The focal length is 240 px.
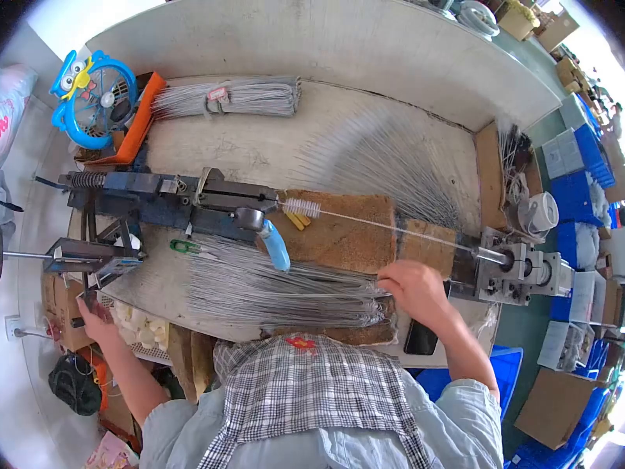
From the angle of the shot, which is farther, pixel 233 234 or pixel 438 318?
pixel 233 234

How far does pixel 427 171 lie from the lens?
1.565 feet

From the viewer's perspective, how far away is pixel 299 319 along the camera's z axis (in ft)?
1.35

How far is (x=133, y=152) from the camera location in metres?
0.41

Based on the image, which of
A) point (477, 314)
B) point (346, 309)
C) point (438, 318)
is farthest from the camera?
point (477, 314)

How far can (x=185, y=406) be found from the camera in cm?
23.1

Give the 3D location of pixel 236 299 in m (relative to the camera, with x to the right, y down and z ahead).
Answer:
(-0.139, 0.118, 0.413)

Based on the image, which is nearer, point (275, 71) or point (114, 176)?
point (114, 176)

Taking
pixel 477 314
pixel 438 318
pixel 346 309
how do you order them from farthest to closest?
pixel 477 314
pixel 346 309
pixel 438 318

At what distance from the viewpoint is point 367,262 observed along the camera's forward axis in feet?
1.30

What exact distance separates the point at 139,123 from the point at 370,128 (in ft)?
1.69

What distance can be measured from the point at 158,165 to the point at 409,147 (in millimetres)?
564

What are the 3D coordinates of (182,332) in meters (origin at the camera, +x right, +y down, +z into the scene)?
(-0.347, 0.254, 0.531)

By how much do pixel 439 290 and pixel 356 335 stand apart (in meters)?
0.19

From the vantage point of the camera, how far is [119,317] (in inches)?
22.42

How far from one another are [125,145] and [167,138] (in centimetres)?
10.8

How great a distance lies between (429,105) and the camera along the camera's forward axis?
19.67 inches

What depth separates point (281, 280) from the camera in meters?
0.41

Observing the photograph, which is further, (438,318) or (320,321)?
(320,321)

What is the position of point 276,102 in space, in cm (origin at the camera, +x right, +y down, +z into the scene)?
(-7.1, -27.1, 43.2)

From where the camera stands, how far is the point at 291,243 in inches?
15.68

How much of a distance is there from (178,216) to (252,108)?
27.4 cm

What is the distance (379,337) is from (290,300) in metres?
0.19
